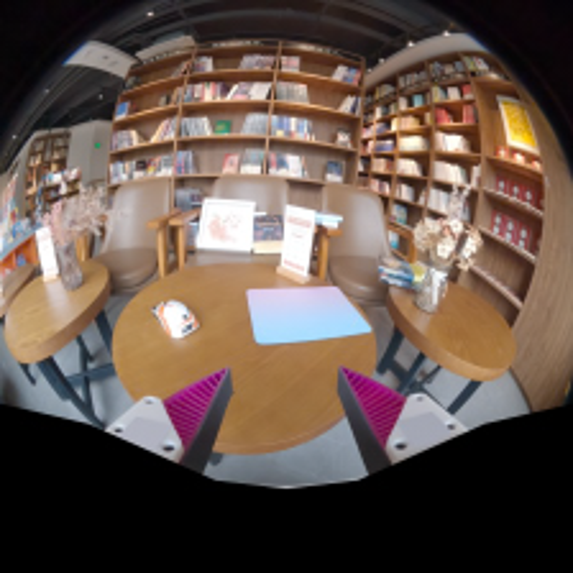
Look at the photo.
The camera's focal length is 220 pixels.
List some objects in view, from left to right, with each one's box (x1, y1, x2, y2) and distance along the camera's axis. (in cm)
- brown leather chair: [95, 179, 179, 294], 105.9 cm
- brown leather chair: [169, 174, 289, 269], 116.5 cm
- white framed picture: [197, 197, 256, 253], 109.7 cm
- book: [212, 120, 230, 136], 168.5 cm
- book: [223, 153, 240, 174], 189.1 cm
- book: [253, 215, 284, 253], 112.3 cm
- white sign stand: [276, 205, 315, 284], 61.0 cm
- brown leather chair: [322, 184, 391, 304], 127.2 cm
- book: [325, 161, 343, 182], 195.2 cm
- book: [335, 128, 350, 148], 174.8 cm
- glass vase: [414, 266, 450, 312], 54.0 cm

